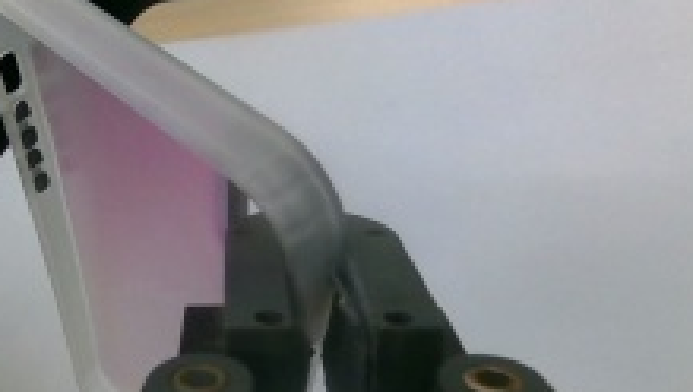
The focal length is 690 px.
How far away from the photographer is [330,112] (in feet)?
1.300

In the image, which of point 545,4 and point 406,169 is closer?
point 406,169

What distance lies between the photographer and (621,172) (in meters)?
0.293

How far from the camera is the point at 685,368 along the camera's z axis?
0.768ft

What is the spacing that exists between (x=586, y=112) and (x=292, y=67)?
0.190 metres

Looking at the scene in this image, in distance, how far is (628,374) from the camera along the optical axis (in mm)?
239

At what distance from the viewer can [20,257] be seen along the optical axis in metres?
0.435

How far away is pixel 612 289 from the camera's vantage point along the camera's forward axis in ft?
0.857

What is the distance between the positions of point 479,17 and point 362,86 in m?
0.073

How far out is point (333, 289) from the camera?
9.8 centimetres

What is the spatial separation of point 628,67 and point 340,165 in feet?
0.453

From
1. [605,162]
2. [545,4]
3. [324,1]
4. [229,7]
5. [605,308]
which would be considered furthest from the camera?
[229,7]

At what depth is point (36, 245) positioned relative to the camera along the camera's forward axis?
43.6 centimetres

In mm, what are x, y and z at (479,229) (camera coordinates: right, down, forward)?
(55, 14, 302)

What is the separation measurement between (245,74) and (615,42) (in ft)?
0.740

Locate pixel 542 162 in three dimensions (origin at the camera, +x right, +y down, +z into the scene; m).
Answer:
(0.082, -0.014, 0.311)

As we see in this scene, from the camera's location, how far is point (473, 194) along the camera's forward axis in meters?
0.316

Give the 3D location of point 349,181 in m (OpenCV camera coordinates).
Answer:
(0.000, -0.007, 0.354)

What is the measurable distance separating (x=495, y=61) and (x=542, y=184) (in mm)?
89

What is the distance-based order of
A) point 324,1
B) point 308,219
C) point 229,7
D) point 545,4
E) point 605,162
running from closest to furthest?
point 308,219, point 605,162, point 545,4, point 324,1, point 229,7

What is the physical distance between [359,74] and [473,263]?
159 mm

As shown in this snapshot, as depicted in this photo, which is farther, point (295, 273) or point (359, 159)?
point (359, 159)

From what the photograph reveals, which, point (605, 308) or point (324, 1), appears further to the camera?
point (324, 1)
